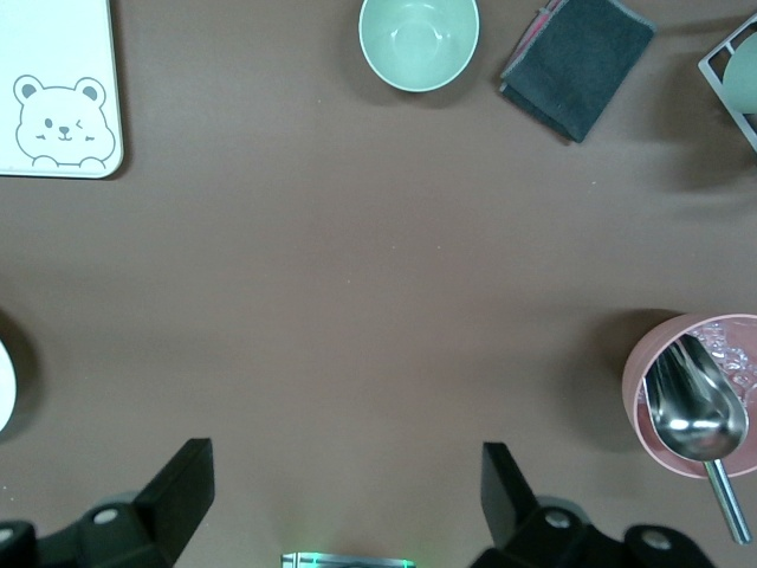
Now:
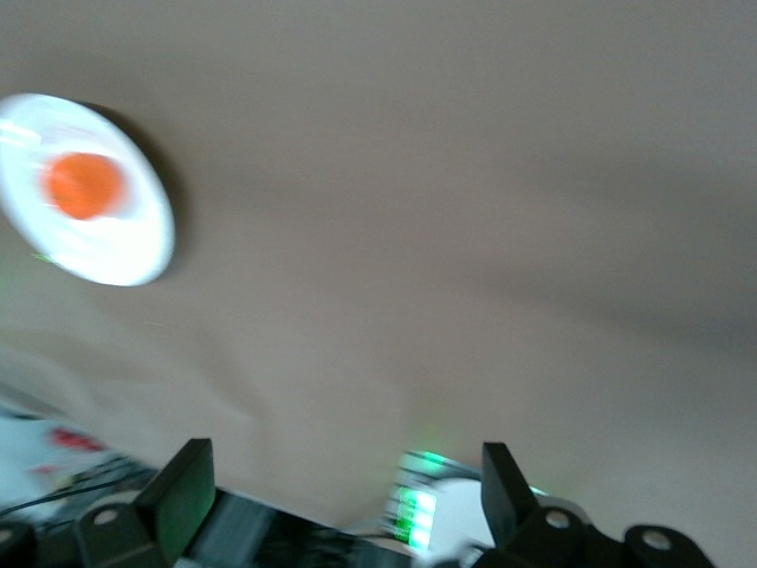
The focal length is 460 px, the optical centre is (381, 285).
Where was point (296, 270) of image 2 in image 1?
[139, 399]
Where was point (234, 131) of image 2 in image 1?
[72, 292]
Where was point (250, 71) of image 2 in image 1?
[80, 245]
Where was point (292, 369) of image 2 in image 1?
hidden
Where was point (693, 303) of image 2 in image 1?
[444, 355]
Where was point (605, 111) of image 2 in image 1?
[336, 235]
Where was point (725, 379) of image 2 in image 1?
[491, 410]
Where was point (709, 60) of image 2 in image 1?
[385, 196]
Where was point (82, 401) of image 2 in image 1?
out of view
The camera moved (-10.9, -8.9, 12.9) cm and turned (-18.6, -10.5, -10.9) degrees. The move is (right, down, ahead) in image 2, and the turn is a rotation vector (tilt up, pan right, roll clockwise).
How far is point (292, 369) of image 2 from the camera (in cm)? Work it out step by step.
In image 1: hidden, so can't triangulate
Depth by eye ≈ 60.8 cm
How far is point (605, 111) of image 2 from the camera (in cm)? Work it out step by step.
In image 1: (336, 235)
Lens distortion: small
Without the rotation = (336, 235) rotated by (18.6, 10.5, 10.9) degrees = (447, 73)
Shift in x = 447 - 605 = -158 px
Pixels from centre = 447 - 381 = 66 px
Depth = (focal length × move right - pixels from centre × move ahead) / shift = (460 × (-10.9) - 66 × 12.9) / (-158) = (-5014 - 851.4) / (-158) = -5865.4 / (-158) = 37.1 cm
